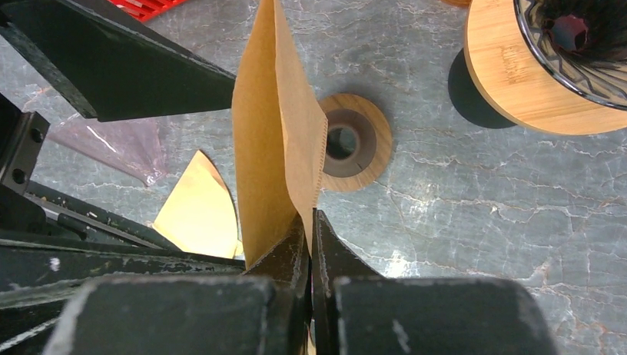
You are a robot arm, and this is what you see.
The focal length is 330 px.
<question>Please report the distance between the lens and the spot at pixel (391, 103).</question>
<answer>34 centimeters</answer>
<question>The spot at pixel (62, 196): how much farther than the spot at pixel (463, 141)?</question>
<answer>11 centimeters</answer>
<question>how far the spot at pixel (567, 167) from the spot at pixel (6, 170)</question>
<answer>40 centimeters</answer>
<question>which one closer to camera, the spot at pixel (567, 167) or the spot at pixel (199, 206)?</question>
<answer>the spot at pixel (567, 167)</answer>
